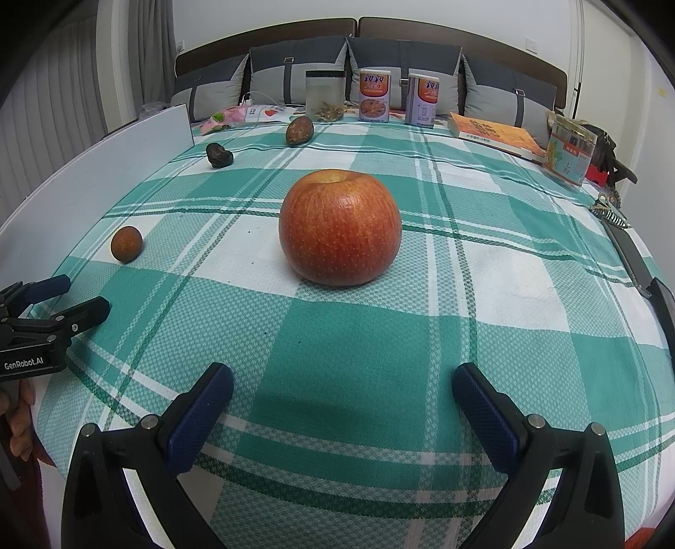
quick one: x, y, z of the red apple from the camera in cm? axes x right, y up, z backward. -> (-0.1, 3.3, -11.4)
